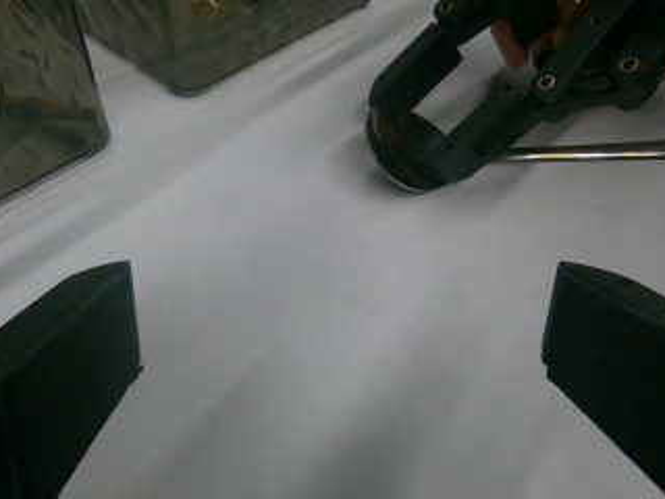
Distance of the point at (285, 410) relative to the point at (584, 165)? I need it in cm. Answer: About 18 centimeters, straight-line.
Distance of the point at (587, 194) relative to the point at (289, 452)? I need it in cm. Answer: About 17 centimeters, straight-line.
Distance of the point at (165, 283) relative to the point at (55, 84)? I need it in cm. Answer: About 8 centimeters, straight-line.
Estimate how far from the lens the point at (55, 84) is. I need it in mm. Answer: Around 141 millimeters.
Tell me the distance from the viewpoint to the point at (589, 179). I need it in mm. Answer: 208 millimeters from the camera.
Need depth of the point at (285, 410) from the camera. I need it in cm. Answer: Approximately 13 centimeters.
